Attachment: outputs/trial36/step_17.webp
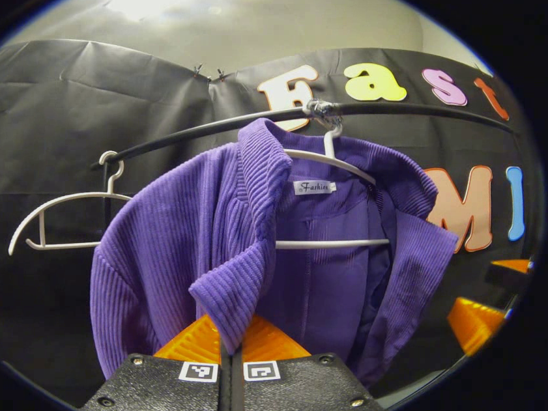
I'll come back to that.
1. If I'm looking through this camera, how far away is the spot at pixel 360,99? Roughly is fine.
About 59 cm
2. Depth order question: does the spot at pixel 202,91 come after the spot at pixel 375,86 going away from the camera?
Yes
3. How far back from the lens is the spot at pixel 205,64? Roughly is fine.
About 87 cm
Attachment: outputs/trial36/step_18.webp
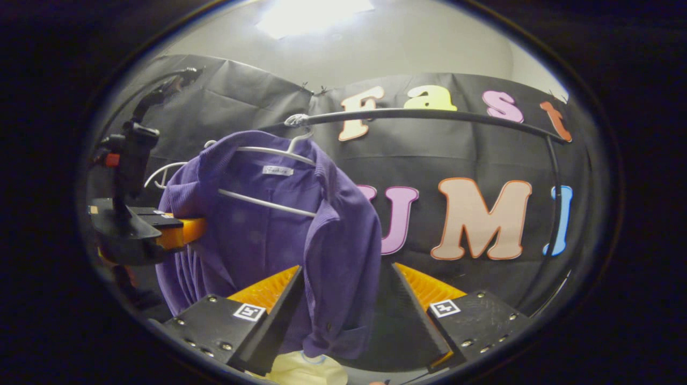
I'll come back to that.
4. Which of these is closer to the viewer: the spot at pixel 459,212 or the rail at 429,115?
The rail at 429,115
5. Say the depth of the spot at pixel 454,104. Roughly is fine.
About 54 cm
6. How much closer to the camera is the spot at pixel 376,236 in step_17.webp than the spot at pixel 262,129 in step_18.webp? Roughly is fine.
8 cm
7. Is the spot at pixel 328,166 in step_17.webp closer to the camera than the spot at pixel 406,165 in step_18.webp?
Yes
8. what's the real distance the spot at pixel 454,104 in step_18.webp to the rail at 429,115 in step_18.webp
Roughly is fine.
About 60 cm
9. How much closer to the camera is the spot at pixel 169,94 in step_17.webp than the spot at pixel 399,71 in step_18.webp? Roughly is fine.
14 cm
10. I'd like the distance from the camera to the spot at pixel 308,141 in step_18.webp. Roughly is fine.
About 28 cm
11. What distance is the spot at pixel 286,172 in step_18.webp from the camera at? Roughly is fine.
About 27 cm
